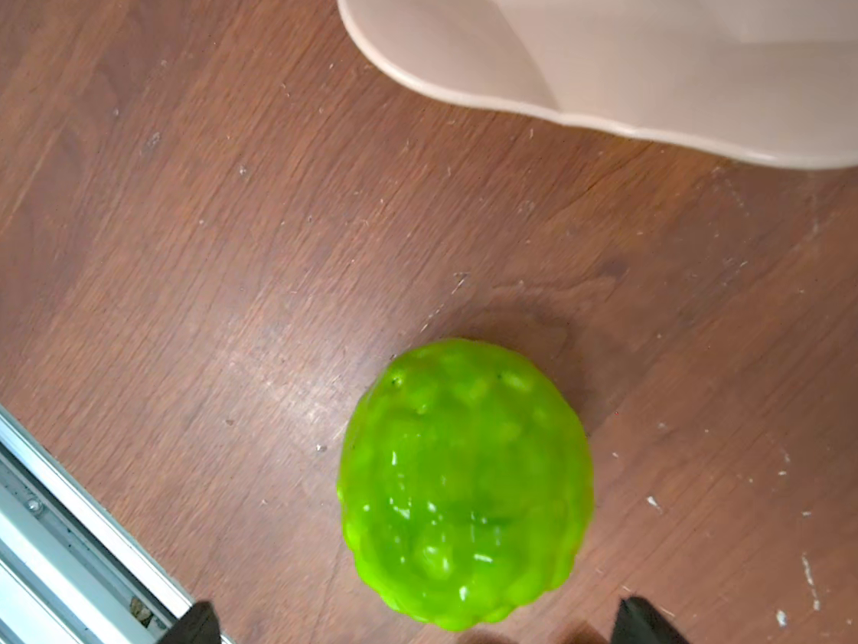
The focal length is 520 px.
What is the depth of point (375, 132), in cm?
18.9
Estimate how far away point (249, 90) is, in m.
0.20
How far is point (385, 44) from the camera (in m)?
0.12
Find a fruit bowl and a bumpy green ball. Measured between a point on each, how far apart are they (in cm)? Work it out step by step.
Fruit bowl: pixel (706, 6), depth: about 14.5 cm
Bumpy green ball: pixel (467, 482), depth: about 12.7 cm
Difference across the image: about 13.9 cm
Depth difference = 14.5 - 12.7 = 1.8 cm
Distance = sqrt(difference across the image^2 + depth difference^2) = sqrt(13.9^2 + 1.8^2) = 14.0 cm
